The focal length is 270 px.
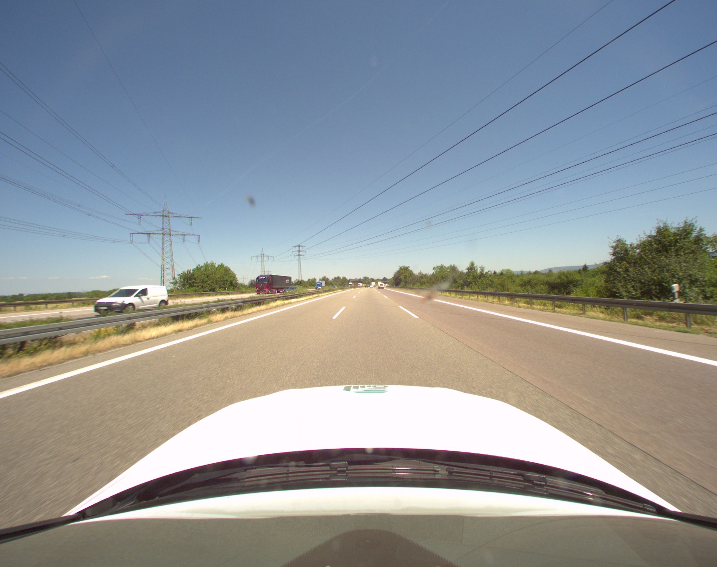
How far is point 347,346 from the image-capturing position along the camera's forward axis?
668 cm

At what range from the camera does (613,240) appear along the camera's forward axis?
49.9 ft

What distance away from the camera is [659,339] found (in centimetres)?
673

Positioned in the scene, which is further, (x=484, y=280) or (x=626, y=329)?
(x=484, y=280)

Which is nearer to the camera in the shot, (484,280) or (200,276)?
(484,280)

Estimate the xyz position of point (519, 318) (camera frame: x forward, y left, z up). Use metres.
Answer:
(11.49, -6.78, -1.46)

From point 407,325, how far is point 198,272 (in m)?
52.9

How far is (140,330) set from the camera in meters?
9.25

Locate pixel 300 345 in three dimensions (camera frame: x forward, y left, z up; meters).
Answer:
(6.98, 1.47, -1.54)

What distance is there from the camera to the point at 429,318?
11786mm

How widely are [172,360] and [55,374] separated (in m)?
1.80

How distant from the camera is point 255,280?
78.7 m

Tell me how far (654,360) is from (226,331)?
10.9 meters

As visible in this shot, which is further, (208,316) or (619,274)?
(619,274)

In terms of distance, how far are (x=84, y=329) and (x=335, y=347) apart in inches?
272

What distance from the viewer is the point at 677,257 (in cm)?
1248

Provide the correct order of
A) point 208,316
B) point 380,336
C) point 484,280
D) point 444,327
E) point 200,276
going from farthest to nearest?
point 200,276 > point 484,280 > point 208,316 > point 444,327 > point 380,336

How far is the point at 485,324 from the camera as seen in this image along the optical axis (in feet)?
31.9

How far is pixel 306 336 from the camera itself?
26.9ft

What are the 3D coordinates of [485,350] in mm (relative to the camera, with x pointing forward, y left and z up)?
(6075, -2832, -1467)

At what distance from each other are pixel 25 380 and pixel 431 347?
762cm

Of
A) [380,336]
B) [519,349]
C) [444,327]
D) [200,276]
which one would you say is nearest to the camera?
[519,349]

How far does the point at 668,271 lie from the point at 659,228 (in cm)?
259
